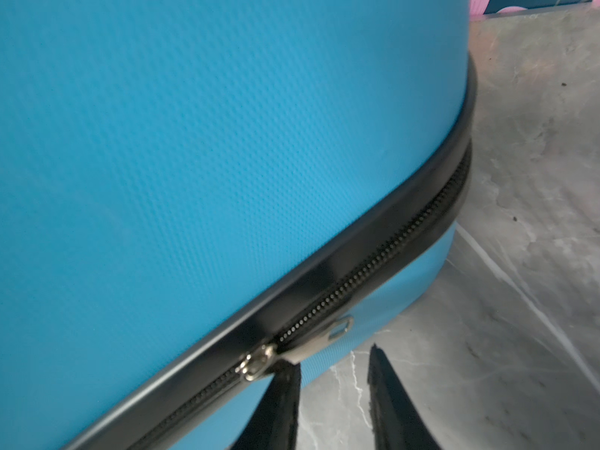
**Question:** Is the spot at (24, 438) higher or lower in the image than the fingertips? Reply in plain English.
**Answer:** In the image, the spot at (24, 438) appears lower than the fingertips.

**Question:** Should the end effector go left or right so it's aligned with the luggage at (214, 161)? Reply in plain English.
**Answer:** Compared with the jaws, the luggage at (214, 161) is off to the left.

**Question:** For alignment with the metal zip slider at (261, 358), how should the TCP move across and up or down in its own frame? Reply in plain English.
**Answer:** Lining the jaws up with the metal zip slider at (261, 358) requires a translation of 2.4 centimetres left and 0.5 centimetres up.

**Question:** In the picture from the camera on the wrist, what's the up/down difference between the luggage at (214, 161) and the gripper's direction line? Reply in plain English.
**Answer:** In the gripper's frame, the luggage at (214, 161) sits relative to its pointing line, up or down, at 7.4 centimetres up.

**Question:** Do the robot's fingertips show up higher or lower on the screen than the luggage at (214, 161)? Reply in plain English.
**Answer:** The robot's fingertips are lower in the image.

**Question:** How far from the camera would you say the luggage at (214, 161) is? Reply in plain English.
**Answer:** Looking through the camera, the luggage at (214, 161) is about 5.2 centimetres away.

